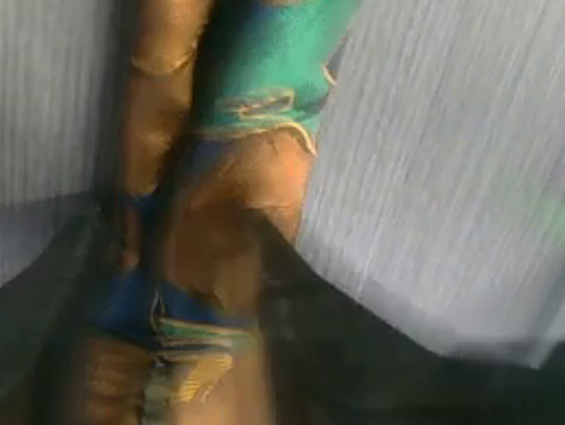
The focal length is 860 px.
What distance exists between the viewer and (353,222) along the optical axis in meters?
0.21

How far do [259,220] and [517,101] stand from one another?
0.11 metres

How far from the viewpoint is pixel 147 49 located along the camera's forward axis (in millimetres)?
122

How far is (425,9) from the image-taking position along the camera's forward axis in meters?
0.17

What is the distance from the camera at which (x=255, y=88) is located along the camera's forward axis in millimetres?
130

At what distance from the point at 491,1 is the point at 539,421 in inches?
6.28

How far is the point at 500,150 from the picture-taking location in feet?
0.76

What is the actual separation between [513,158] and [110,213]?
0.429 ft

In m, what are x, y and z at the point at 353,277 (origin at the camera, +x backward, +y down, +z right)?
(-0.228, 0.016, 0.018)

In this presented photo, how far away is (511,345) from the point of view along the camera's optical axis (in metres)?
0.34

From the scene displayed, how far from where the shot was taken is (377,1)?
16.1 centimetres

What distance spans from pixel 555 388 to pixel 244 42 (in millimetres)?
95

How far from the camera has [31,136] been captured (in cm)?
13.1

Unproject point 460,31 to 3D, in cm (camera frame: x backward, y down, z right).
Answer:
(-18.5, -3.9, 3.8)

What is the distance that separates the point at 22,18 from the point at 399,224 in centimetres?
13.1

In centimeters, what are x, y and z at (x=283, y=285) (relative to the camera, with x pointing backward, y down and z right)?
(-10.5, 0.9, 0.0)

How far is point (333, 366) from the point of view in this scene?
0.08 m
